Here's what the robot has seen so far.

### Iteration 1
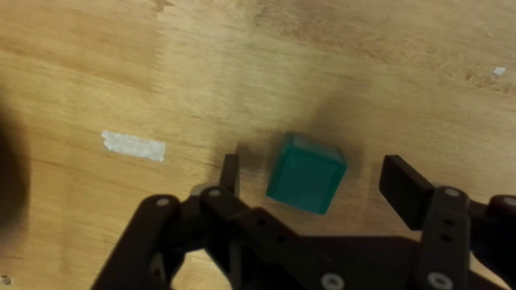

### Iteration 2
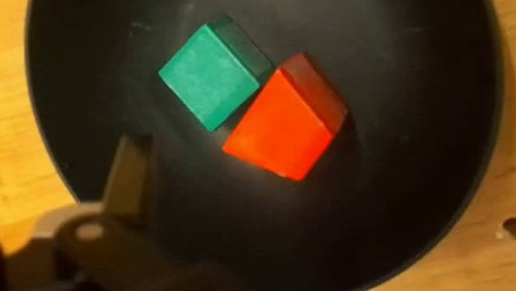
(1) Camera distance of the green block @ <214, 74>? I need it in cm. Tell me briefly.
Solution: Depth: 27.2 centimetres.
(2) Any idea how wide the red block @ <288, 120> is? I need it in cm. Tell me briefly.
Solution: Around 3.3 centimetres, I'd say.
